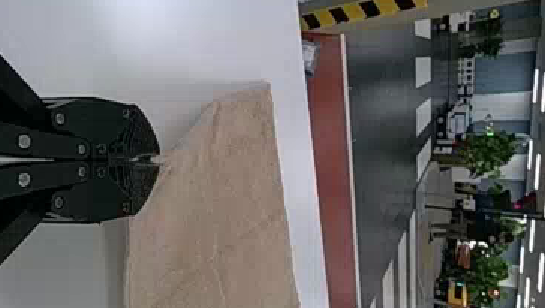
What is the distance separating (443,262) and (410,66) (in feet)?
19.410

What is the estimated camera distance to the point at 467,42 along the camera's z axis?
38.423ft

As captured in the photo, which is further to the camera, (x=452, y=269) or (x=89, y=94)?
(x=452, y=269)

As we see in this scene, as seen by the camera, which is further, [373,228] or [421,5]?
[373,228]

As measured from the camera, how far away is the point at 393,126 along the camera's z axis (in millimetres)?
4621

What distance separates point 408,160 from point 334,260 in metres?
3.306

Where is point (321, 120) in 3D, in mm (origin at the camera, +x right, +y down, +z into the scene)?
(387, -268, 2609)

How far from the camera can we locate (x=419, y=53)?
6.331 m

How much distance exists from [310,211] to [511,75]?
13.364 meters

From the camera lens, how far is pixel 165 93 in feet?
1.105

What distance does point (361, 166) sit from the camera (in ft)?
11.578

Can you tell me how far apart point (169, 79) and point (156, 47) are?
0.035 metres

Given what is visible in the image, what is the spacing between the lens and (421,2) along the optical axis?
1.777 metres

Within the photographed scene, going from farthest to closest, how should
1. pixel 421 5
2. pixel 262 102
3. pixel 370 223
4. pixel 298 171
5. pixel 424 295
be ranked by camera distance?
pixel 424 295
pixel 370 223
pixel 421 5
pixel 298 171
pixel 262 102

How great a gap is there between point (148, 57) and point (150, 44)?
0.54 inches

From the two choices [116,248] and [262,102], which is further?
[262,102]

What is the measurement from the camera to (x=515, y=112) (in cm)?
1061.2

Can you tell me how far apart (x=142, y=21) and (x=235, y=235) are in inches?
10.75

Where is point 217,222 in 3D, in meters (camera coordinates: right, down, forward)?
(-0.067, 0.084, 0.396)

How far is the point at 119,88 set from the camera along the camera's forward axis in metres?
0.297

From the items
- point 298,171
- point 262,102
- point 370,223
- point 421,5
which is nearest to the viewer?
point 262,102

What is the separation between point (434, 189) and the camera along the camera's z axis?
7650 mm

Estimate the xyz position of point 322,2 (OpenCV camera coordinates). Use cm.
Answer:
(30.7, -93.4, 200.8)
